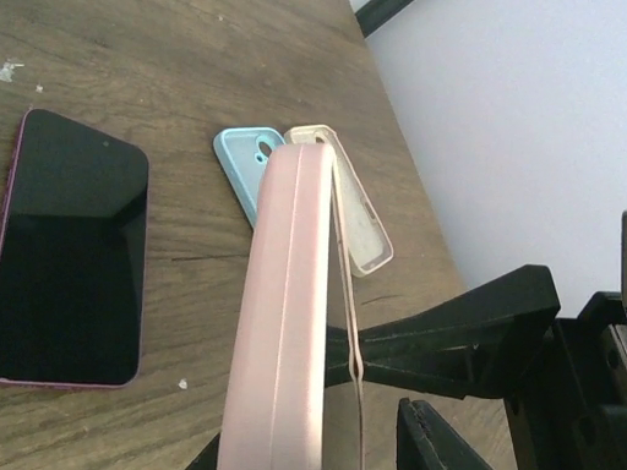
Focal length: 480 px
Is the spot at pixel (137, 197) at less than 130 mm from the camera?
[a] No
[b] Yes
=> a
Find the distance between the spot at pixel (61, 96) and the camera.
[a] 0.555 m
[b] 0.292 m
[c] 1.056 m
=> b
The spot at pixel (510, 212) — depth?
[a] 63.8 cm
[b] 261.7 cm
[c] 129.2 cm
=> a
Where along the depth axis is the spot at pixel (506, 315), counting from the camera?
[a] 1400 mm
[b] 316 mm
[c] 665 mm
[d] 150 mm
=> d
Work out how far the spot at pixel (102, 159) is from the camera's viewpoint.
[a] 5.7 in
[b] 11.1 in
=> b
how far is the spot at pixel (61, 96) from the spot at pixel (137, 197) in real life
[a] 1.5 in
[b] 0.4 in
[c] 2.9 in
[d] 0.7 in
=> c
